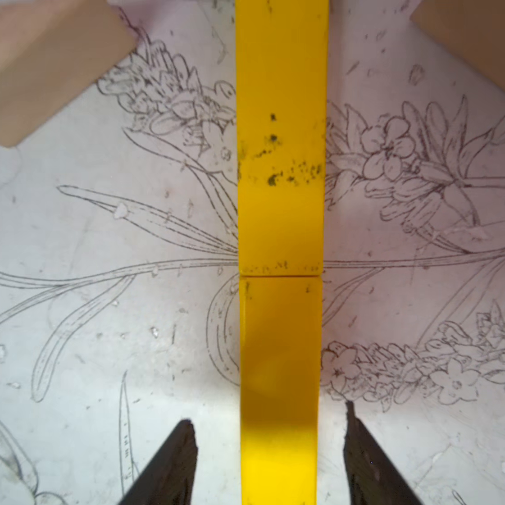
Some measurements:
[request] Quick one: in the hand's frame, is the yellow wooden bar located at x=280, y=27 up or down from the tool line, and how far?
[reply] up by 10.8 centimetres
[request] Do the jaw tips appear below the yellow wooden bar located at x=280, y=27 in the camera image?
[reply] yes
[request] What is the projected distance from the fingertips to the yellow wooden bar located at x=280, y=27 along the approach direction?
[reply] 5.5 centimetres
